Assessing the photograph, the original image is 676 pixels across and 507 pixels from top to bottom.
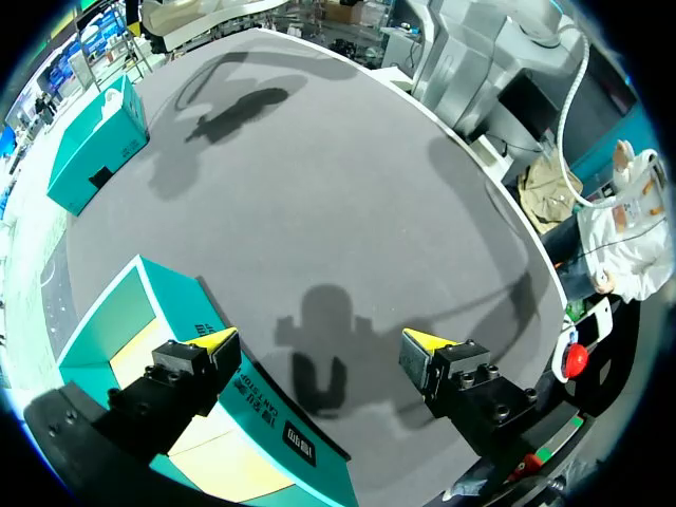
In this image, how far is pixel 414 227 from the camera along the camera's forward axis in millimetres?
354

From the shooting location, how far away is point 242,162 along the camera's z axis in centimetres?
36.0

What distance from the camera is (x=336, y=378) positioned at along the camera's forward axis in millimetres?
278

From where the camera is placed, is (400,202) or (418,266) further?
(400,202)

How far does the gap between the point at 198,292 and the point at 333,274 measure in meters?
0.197

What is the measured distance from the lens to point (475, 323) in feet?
1.040

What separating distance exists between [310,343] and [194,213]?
0.279 m

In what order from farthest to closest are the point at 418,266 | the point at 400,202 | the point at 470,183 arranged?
the point at 470,183, the point at 400,202, the point at 418,266

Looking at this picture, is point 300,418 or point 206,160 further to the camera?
point 206,160

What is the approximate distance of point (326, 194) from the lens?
1.164 ft

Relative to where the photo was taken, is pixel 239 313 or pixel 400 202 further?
pixel 400 202

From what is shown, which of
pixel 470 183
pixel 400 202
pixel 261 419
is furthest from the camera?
pixel 470 183

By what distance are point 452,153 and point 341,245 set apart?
351 mm

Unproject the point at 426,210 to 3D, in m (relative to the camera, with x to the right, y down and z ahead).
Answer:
(0.168, -0.075, 0.366)

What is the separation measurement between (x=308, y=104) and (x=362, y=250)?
354 mm

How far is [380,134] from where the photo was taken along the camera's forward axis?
409mm

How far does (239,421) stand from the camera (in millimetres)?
138

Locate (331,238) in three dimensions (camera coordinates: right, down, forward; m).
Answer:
(0.000, -0.022, 0.335)

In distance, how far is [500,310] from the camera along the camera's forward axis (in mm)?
328

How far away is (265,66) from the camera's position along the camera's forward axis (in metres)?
0.470

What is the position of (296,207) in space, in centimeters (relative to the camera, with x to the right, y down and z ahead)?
(-5.4, -7.1, 34.3)

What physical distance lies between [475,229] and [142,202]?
663 millimetres

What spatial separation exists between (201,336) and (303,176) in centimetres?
28.7
